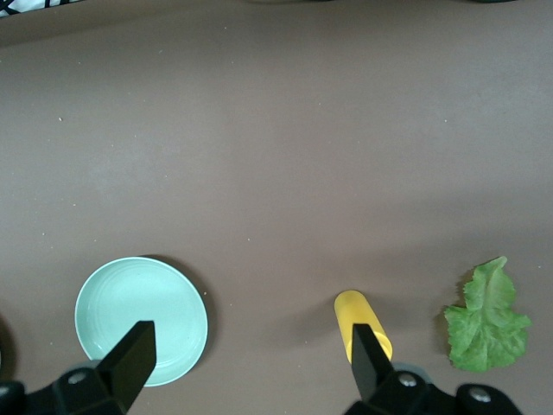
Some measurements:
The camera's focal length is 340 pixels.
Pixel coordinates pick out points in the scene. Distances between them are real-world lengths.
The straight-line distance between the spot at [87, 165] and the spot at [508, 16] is 61.4 cm.
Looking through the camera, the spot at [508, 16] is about 43.3 cm away.
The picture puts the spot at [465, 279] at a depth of 47.6 cm.
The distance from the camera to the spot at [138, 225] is 49.5 cm.
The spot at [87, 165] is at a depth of 49.0 cm.
